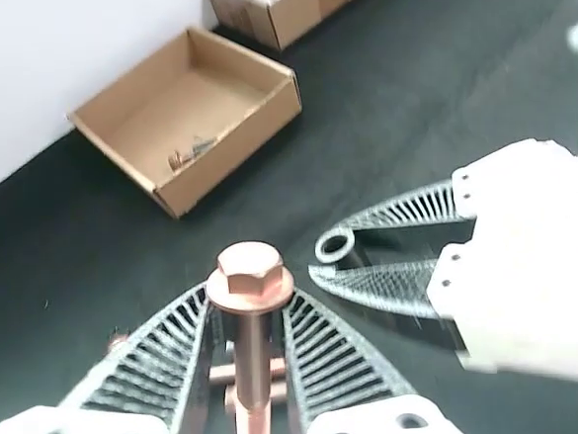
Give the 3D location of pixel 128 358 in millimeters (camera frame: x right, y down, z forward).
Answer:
(-33, 29, 92)

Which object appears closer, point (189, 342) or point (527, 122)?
point (189, 342)

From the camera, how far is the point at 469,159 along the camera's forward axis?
33.9cm

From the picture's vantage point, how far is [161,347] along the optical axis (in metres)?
0.096

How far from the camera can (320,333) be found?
0.102 m

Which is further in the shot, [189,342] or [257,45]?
[257,45]

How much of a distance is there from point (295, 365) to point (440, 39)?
1.339 feet

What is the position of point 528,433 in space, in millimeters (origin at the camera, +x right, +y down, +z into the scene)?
(124, 112, 236)

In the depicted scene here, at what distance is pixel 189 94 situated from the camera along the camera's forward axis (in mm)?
421

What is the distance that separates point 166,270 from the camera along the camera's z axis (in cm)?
32.7

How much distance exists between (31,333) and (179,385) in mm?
279

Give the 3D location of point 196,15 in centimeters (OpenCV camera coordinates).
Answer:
(-9.8, -21.3, 47.1)

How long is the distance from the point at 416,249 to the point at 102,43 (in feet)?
1.224

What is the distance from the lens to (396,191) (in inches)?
13.20

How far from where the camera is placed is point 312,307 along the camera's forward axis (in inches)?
4.35

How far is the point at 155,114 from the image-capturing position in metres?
0.413

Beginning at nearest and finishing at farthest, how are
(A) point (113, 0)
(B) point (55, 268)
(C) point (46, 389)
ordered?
1. (C) point (46, 389)
2. (B) point (55, 268)
3. (A) point (113, 0)

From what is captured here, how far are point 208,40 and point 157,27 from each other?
0.244 feet

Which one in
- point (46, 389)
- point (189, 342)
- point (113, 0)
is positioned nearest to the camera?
point (189, 342)

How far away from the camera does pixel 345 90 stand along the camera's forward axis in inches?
15.89

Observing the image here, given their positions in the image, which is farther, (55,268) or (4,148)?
(4,148)

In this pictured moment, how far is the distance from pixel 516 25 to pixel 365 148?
0.198 metres

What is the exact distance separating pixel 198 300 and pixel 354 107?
12.26 inches
